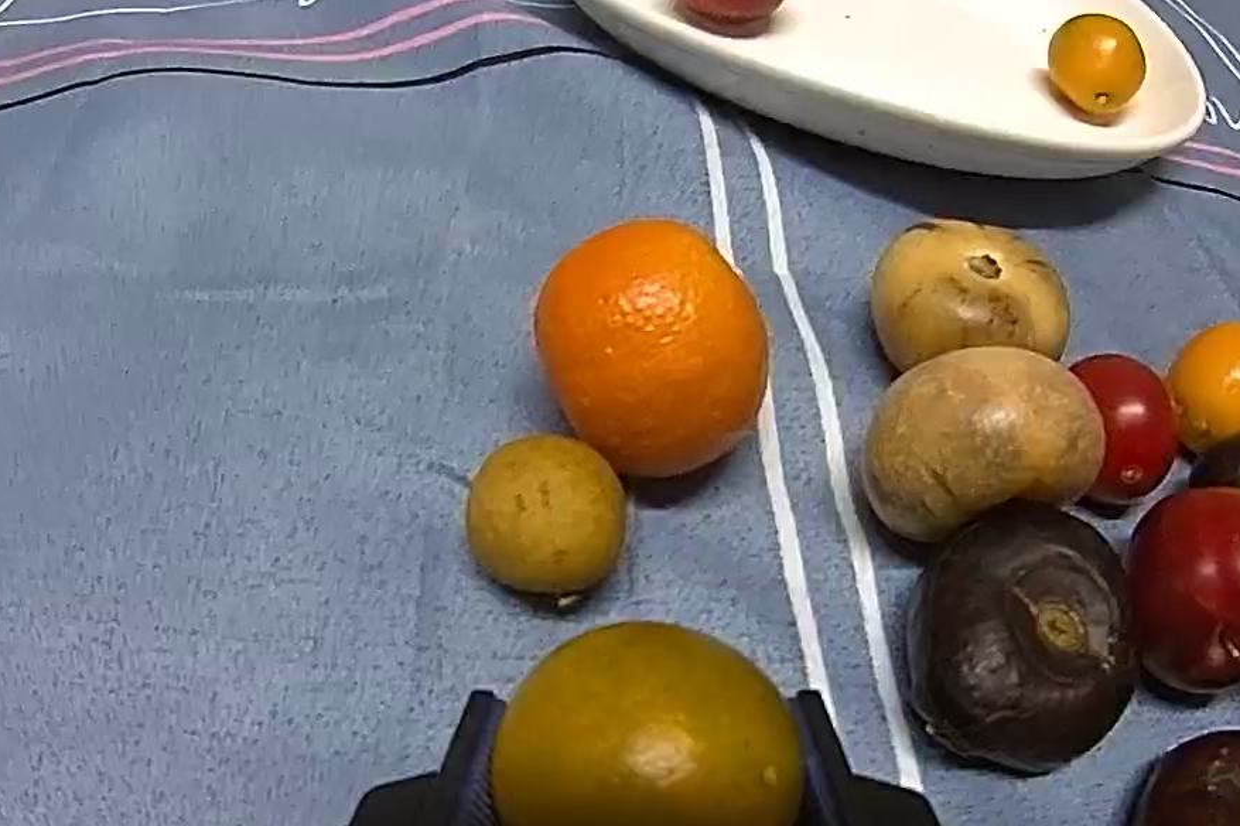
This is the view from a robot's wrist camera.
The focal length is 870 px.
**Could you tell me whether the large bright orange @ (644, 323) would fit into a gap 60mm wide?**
Yes.

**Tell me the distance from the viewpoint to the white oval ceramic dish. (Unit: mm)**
Approx. 294mm.

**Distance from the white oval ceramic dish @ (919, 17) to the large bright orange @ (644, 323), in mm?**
Approx. 249mm.

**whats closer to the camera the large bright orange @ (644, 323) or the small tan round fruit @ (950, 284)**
The large bright orange.

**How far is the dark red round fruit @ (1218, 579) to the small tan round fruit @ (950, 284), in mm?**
Approx. 79mm.

